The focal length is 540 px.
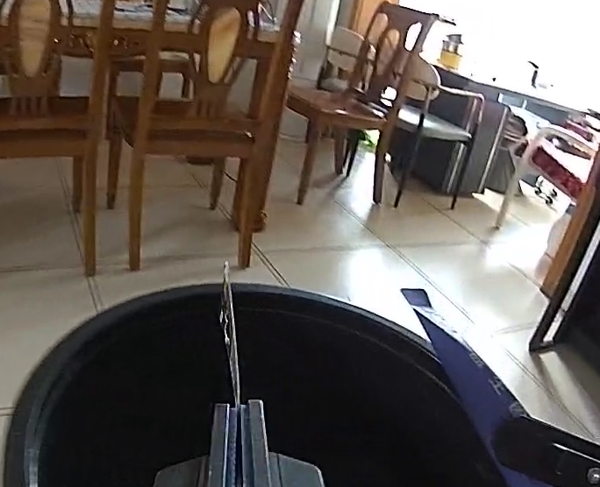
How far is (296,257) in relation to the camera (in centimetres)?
215.6

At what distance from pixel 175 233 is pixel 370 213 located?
1059mm

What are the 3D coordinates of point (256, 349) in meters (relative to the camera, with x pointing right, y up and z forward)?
(-0.030, -0.074, 0.374)

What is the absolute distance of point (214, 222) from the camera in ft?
7.253

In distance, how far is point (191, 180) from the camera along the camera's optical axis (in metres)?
2.533

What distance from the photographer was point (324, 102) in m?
2.731

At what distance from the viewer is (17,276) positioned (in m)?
1.566

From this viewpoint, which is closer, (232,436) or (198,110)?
(232,436)

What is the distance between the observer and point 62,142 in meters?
1.498

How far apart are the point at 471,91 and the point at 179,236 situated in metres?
1.872

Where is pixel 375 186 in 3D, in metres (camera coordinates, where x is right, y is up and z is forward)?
(0.401, 0.303, 2.839)

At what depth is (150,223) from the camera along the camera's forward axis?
2.068 meters

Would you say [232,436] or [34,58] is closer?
[232,436]

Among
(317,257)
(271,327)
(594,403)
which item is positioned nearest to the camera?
(271,327)

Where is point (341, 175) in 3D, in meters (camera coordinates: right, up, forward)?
(0.241, 0.389, 3.097)

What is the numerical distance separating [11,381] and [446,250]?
6.468 ft

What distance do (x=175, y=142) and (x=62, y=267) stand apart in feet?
1.814

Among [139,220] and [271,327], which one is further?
[139,220]

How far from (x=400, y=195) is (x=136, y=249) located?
1599mm

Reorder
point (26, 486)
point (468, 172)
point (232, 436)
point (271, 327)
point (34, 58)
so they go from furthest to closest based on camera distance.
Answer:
1. point (468, 172)
2. point (34, 58)
3. point (271, 327)
4. point (26, 486)
5. point (232, 436)

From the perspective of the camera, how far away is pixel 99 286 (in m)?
1.626

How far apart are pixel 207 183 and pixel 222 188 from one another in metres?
0.083

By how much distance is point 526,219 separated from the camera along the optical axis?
322.9cm
